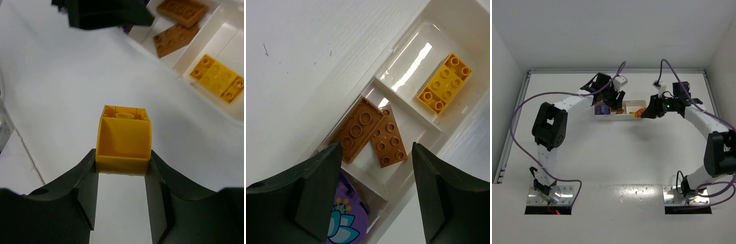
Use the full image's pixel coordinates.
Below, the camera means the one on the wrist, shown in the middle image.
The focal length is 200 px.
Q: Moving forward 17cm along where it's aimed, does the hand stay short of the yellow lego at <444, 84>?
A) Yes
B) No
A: B
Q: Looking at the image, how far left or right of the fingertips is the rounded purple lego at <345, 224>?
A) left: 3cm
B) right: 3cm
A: A
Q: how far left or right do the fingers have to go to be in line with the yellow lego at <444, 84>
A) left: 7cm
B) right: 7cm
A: B
